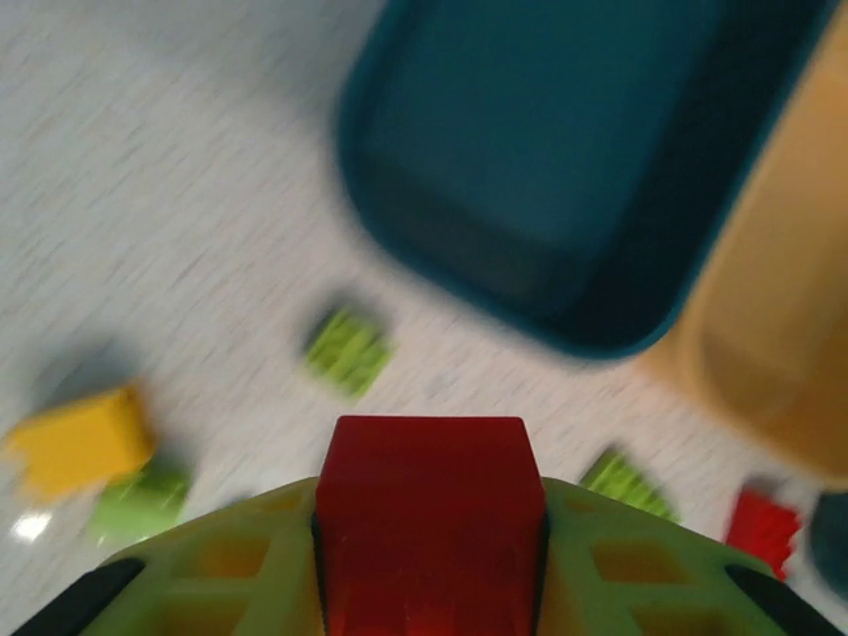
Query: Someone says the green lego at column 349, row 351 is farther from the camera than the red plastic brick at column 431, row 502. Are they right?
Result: yes
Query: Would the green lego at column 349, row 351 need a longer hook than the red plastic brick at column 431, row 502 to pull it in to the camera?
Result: yes
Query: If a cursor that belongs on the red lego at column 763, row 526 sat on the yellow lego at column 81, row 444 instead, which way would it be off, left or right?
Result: left
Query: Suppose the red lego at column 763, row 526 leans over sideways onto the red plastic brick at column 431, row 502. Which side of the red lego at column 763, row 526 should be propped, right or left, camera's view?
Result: left
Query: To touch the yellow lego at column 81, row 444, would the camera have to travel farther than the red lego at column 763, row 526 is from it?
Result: no
